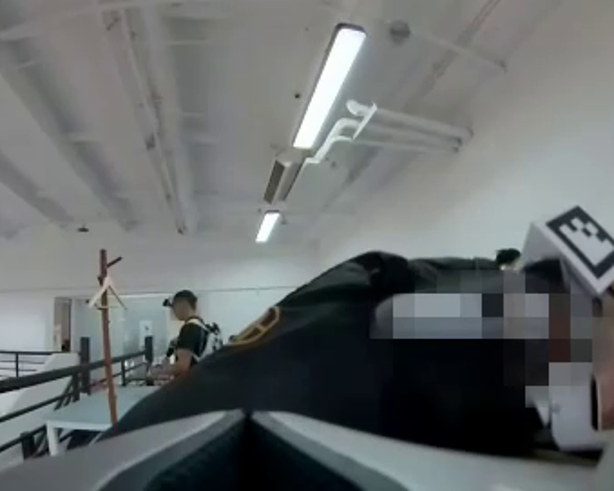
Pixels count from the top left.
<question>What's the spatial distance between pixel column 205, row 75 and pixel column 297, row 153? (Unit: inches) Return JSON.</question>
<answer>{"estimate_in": 43.9}</answer>
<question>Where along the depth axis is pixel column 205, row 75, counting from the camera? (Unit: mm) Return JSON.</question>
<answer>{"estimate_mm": 2185}</answer>
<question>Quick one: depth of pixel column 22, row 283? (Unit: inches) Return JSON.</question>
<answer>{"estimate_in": 148.6}</answer>
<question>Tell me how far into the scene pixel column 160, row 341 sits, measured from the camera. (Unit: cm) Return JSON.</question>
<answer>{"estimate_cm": 485.7}</answer>
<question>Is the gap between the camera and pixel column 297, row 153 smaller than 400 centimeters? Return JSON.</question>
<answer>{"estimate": true}</answer>
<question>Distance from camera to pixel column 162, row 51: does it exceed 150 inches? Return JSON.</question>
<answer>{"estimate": false}</answer>
